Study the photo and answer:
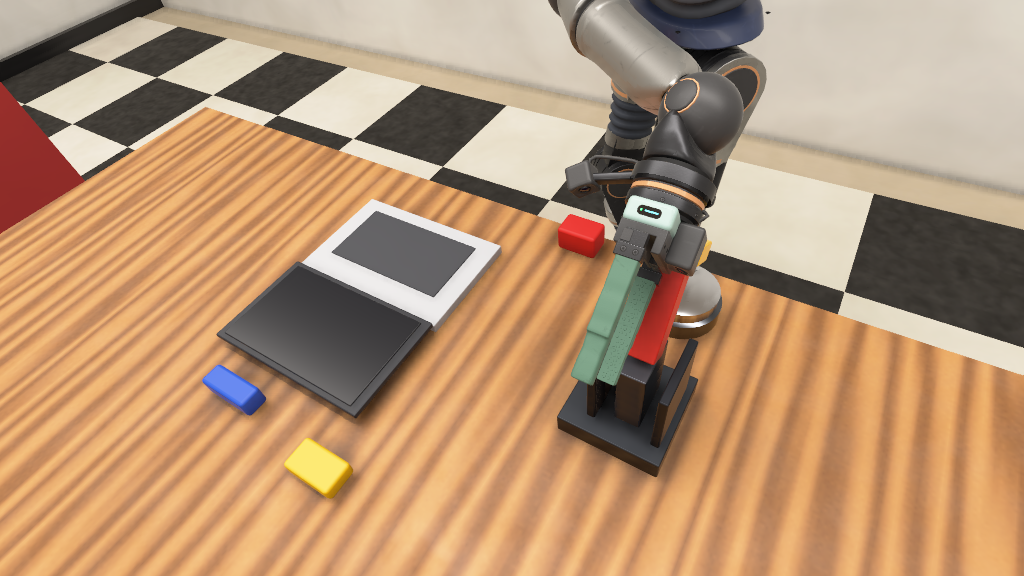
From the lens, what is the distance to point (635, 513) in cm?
56.2

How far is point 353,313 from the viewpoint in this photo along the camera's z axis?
74.4 centimetres

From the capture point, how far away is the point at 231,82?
292.2 centimetres

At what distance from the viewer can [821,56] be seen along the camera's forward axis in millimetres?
1866

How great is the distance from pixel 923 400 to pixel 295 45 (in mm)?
3449

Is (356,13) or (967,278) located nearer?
(967,278)

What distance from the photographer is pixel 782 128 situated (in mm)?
2107

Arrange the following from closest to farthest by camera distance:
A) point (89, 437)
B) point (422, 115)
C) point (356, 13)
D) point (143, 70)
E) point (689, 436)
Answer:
point (689, 436)
point (89, 437)
point (422, 115)
point (356, 13)
point (143, 70)

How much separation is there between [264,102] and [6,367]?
2286 mm

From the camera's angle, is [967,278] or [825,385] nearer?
[825,385]

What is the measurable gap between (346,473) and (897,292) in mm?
1666

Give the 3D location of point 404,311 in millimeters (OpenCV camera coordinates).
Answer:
(-146, 32, 742)

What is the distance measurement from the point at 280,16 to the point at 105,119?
1.11 metres

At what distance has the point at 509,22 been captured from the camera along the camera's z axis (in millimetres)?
2426

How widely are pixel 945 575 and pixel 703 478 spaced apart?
218 mm

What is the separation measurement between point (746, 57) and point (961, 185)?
1.55 m

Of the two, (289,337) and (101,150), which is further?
(101,150)

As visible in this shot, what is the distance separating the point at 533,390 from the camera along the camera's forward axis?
0.67 m

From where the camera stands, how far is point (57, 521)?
61.8 cm

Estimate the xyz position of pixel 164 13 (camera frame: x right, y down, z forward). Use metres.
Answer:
(-2.366, -1.869, 3.725)

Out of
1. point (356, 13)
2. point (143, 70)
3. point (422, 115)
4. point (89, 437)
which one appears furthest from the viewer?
point (143, 70)

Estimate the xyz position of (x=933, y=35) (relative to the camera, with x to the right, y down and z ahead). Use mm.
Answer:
(1284, -769, 1666)

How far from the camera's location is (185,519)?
0.60 meters
